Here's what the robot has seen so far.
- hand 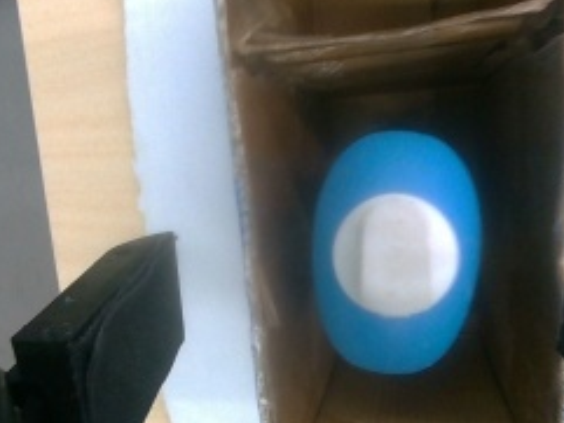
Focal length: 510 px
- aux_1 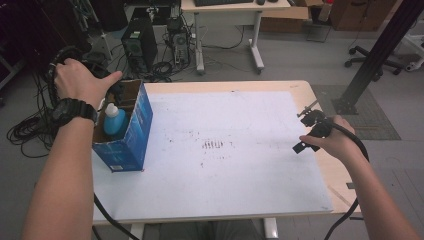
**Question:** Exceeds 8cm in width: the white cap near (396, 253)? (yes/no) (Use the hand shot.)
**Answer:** no

